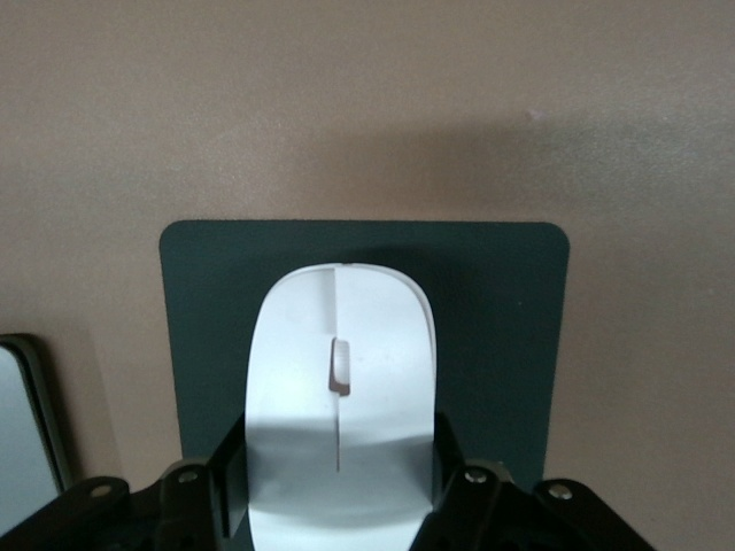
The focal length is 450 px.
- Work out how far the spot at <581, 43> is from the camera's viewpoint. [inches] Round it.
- Approximately 6 inches
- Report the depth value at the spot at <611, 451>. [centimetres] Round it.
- Approximately 20 centimetres
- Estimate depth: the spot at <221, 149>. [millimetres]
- Approximately 171 millimetres
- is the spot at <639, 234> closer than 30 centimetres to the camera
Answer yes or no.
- Yes
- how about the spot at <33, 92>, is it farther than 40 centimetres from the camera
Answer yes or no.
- No
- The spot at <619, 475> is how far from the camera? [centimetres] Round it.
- Approximately 20 centimetres
